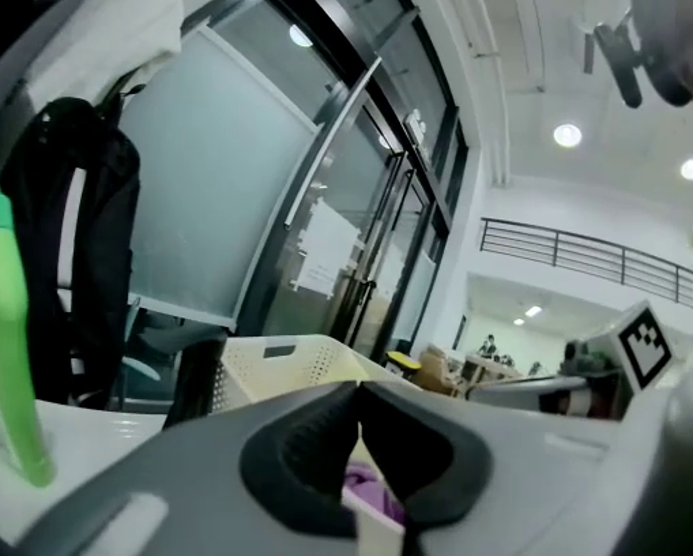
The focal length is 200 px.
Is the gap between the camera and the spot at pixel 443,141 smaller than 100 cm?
no
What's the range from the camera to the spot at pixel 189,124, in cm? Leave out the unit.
64.2
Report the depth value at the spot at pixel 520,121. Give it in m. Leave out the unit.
2.391
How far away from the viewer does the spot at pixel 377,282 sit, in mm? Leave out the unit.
1881
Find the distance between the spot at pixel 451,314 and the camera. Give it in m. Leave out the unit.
3.130
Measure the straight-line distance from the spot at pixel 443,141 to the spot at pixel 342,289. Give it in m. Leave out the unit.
2.831
